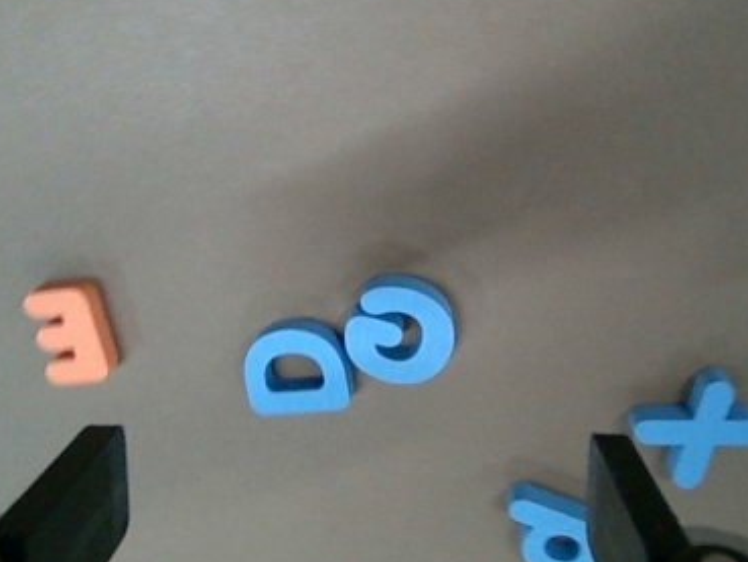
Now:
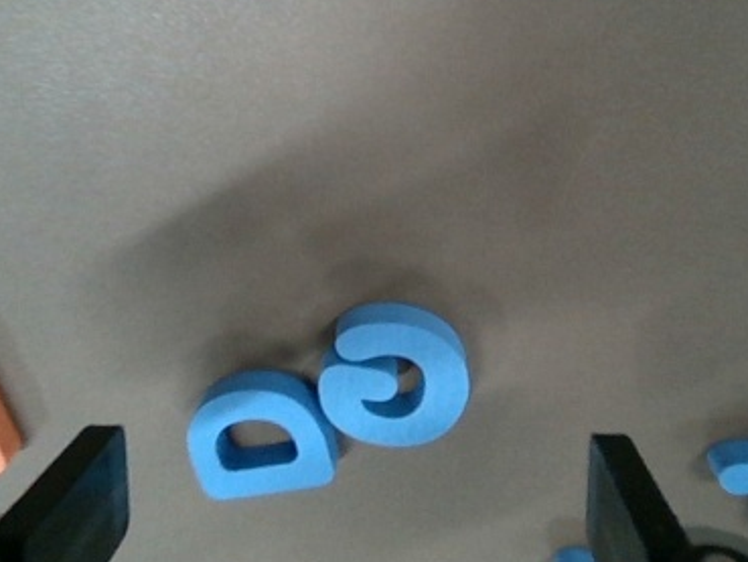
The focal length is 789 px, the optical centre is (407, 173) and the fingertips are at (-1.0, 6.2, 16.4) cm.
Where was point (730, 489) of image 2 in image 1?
[643, 440]
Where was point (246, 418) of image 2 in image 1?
[288, 352]
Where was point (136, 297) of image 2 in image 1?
[218, 254]
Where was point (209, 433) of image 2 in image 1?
[261, 361]
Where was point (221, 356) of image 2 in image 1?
[276, 303]
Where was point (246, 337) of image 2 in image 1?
[296, 290]
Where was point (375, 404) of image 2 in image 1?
[385, 348]
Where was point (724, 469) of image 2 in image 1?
[638, 423]
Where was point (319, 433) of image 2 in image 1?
[341, 367]
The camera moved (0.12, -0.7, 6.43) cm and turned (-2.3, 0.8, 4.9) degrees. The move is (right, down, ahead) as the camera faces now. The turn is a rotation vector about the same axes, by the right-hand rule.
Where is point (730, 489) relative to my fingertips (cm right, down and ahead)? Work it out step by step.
In image 1: (643, 440)
Lens distortion: small
Corrected for the turn = (643, 440) rotated by (2.3, -0.8, -4.9) degrees = (648, 384)
Shift in y = 384 − 489 = -105 px
Pixels from centre = 384 − 173 = 211 px
Depth = (focal length × move down − pixels from centre × move ahead) ÷ shift = (789 × (-0.7) − 211 × 6.43) ÷ (-105) = (-552.3 − 1356.73) ÷ (-105) = -1909.03 ÷ (-105) = 18.2 cm
Right of the camera = (x − centre x) × depth ÷ focal length = (730 − 407) × 18.2 ÷ 789 = 7.5 cm
Down from the camera = (y − centre y) × depth ÷ focal length = (489 − 173) × 18.2 ÷ 789 = 7.3 cm
Offset = (right, down, depth) − fingertips = (7.5, 7.3, 18.2) − (-1.0, 6.2, 16.4) = (8.5, 1.1, 1.8) cm
Between the fingers? no
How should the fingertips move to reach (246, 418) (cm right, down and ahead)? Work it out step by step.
In image 1: (288, 352)
Lens distortion: small
Corrected for the turn = (288, 352) rotated by (2.3, -0.8, -4.9) degrees = (292, 329)
Shift in y = 329 − 418 = -89 px
Pixels from centre = 329 − 173 = 156 px
Depth = (focal length × move down − pixels from centre × move ahead) ÷ shift = (789 × (-0.7) − 156 × 6.43) ÷ (-89) = (-552.3 − 1003.08) ÷ (-89) = -1555.38 ÷ (-89) = 17.5 cm
Right of the camera = (x − centre x) × depth ÷ focal length = (246 − 407) × 17.5 ÷ 789 = -3.6 cm
Down from the camera = (y − centre y) × depth ÷ focal length = (418 − 173) × 17.5 ÷ 789 = 5.4 cm
Offset = (right, down, depth) − fingertips = (-3.6, 5.4, 17.5) − (-1.0, 6.2, 16.4) = (-2.6, -0.8, 1.1) cm
Between the fingers? maybe
